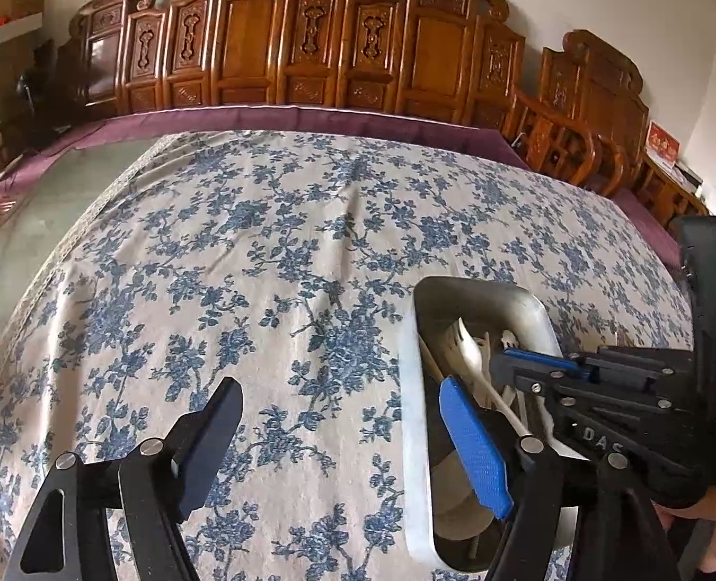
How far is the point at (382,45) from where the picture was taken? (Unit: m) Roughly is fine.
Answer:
0.94 m.
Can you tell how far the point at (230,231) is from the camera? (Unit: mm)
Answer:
339 mm.
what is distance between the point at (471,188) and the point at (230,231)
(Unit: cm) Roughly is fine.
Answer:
38 cm.
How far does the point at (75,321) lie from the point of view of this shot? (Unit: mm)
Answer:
227 mm.
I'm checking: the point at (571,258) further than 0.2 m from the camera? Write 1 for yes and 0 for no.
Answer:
1
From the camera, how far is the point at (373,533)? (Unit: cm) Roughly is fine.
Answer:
17 cm.
